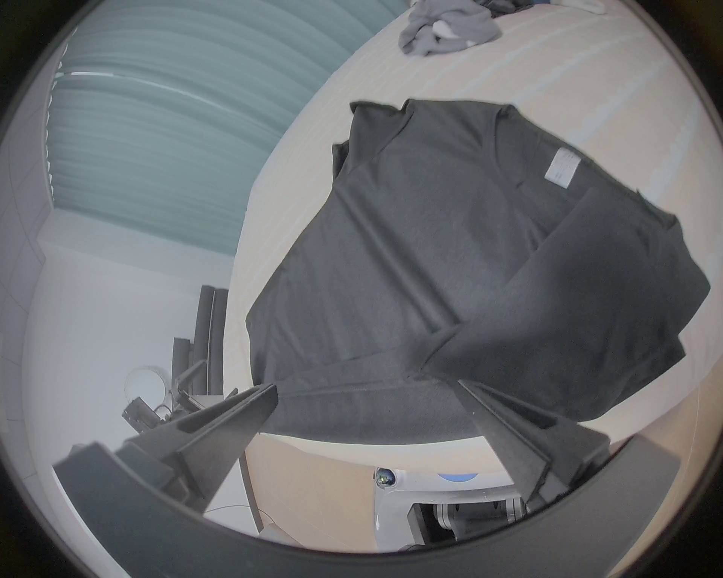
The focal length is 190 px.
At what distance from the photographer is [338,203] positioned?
27.5 centimetres

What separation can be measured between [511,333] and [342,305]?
0.557 feet

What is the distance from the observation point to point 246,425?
0.061 meters

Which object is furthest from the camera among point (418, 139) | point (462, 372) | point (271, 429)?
point (271, 429)

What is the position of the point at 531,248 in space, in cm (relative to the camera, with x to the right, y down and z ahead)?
(11.5, -2.8, 10.4)

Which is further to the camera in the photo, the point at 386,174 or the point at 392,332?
the point at 386,174

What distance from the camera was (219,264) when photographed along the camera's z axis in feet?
6.847

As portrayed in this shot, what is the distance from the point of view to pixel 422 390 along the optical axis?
0.447 feet

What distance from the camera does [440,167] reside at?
168 mm

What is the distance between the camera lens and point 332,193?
0.965ft

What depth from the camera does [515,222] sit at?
11.5cm

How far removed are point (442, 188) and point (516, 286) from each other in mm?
113

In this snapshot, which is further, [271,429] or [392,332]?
[271,429]

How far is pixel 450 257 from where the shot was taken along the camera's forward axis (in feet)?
0.489

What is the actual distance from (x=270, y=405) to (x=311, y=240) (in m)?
0.270

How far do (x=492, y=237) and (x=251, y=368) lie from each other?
49.4 cm

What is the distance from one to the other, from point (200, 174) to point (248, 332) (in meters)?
1.733

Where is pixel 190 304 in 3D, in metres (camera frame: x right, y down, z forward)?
(-1.921, 0.177, 1.767)

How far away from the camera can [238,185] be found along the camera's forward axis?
1.442m

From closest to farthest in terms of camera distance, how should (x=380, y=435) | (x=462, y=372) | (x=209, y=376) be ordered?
(x=462, y=372) < (x=380, y=435) < (x=209, y=376)

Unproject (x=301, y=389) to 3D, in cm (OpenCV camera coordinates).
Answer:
(-8.3, 13.9, 24.7)

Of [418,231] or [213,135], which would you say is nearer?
[418,231]

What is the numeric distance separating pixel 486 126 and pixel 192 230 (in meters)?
2.558
